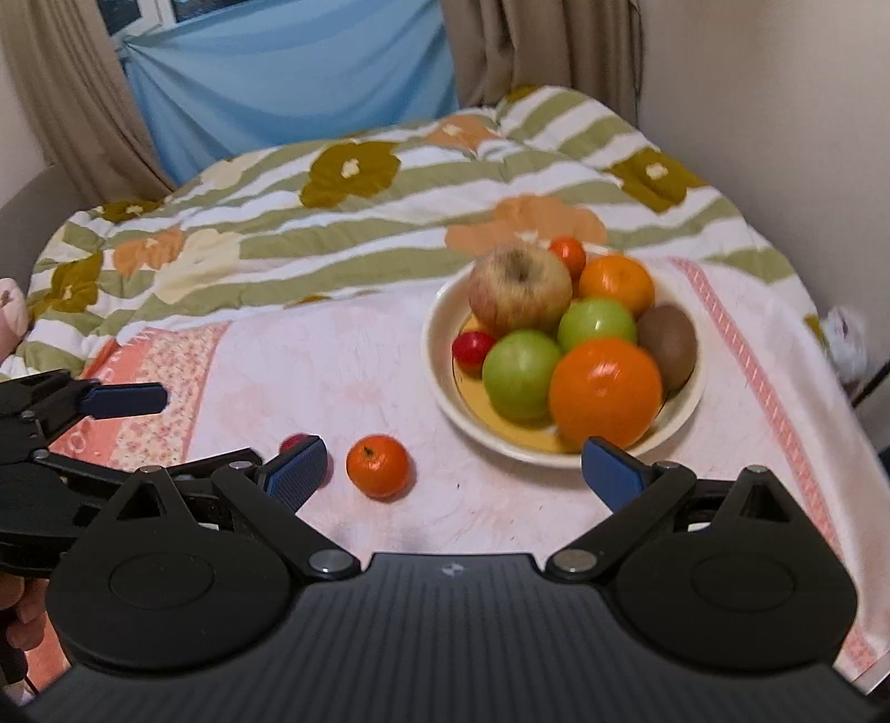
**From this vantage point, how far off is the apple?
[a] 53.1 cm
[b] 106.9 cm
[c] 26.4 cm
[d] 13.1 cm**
c

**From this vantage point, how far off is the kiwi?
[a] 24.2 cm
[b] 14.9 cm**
a

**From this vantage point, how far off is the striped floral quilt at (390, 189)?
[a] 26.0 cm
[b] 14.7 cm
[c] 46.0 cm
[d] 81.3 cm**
d

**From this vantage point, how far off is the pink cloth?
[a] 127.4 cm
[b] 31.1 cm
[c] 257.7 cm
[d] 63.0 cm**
b

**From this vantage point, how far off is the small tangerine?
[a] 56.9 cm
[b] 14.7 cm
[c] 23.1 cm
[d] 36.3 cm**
c

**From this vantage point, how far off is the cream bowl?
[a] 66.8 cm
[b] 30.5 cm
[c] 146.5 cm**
b

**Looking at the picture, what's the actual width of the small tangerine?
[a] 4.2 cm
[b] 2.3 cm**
a

